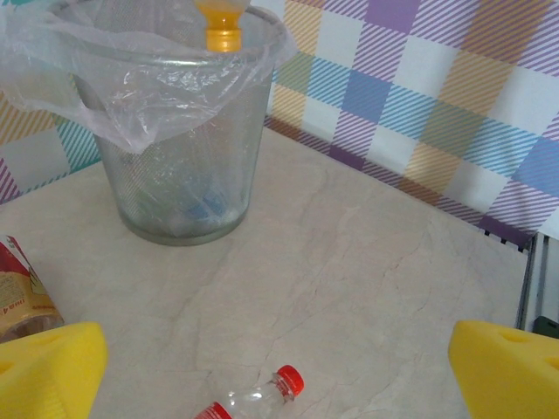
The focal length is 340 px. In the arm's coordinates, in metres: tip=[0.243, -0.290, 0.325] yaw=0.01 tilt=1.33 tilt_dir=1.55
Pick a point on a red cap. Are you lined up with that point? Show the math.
Red cap: at (291, 380)
Going straight down, the gripper lands: below the image
Offset right in the image ≈ 0.047 m
Offset up in the image ≈ 0.104 m
Image right, in the arm's axes = (cos(yaw), sin(yaw)) = (cos(0.01), sin(0.01)) = (1.000, 0.010)
Image up, in the arm's axes = (-sin(yaw), cos(yaw)) = (-0.010, 1.000)
Move = offset right × image right + offset up × image up = 0.047 × (1.000, 0.010) + 0.104 × (-0.010, 1.000) = (0.046, 0.104) m
Target = tip + move = (0.243, -0.290) + (0.046, 0.104) = (0.289, -0.186) m
Distance to move = √(0.046² + 0.104²) = 0.114 m
Lined up (within 0.02 m)? 0.114 ≥ 0.02, so no
